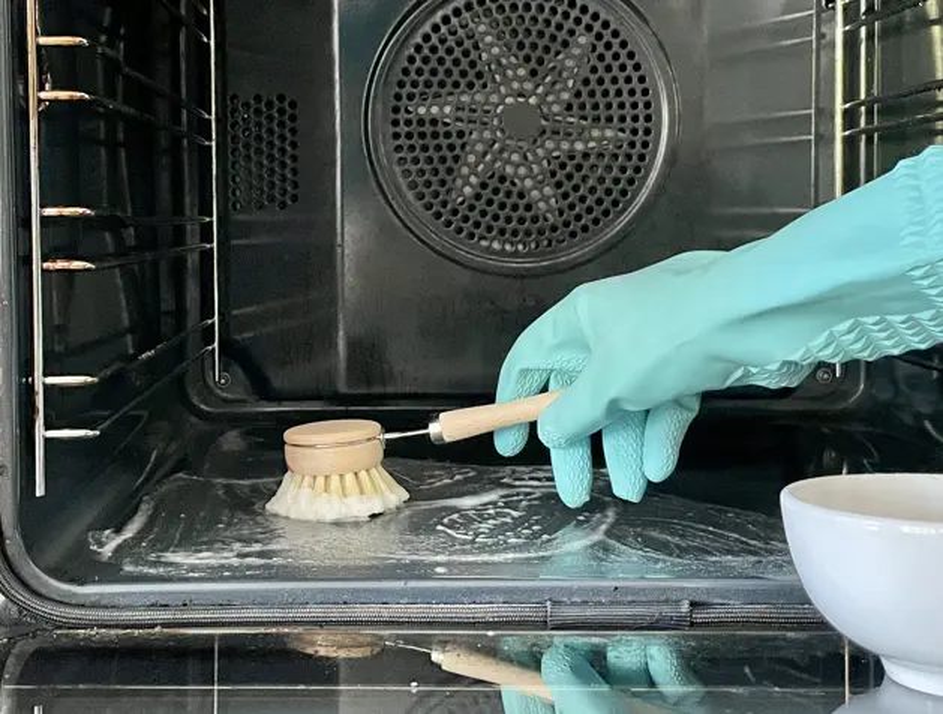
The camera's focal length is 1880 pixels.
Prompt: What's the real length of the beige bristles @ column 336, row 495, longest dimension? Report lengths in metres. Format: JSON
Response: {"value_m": 0.070}

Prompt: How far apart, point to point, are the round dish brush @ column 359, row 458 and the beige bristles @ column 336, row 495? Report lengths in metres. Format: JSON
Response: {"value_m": 0.024}

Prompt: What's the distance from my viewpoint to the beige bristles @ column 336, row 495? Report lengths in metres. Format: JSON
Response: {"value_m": 0.930}

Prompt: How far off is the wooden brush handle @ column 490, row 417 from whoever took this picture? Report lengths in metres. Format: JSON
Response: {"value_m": 0.941}

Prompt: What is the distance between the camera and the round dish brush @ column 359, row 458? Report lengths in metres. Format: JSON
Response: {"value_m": 0.942}

